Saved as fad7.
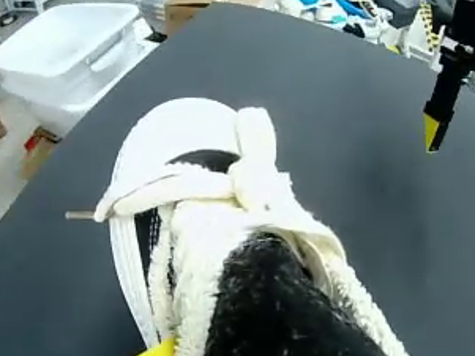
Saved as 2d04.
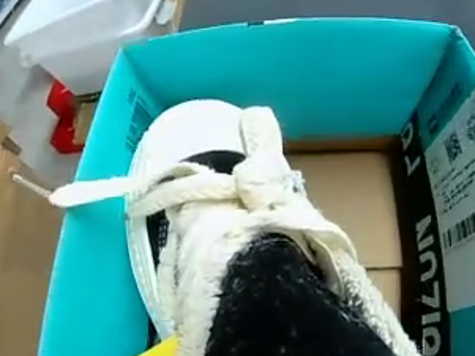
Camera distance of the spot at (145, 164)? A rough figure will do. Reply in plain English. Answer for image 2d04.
The range from the camera to the spot at (145, 164) is 6 inches.
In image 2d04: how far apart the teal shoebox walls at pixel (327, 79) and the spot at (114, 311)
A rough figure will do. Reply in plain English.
In the real scene, the teal shoebox walls at pixel (327, 79) and the spot at (114, 311) are separated by 8 inches, point to point.
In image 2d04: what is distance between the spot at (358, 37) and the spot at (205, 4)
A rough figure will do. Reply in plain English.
Measured point to point, the spot at (358, 37) and the spot at (205, 4) are 14 inches apart.
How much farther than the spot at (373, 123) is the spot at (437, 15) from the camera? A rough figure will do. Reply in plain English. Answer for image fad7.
Along the viewing axis, the spot at (437, 15) lies beyond the spot at (373, 123) by 20 inches.
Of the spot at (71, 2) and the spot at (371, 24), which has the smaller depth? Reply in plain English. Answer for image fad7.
Depth-wise, of the spot at (71, 2) and the spot at (371, 24), the nearer is the spot at (371, 24).
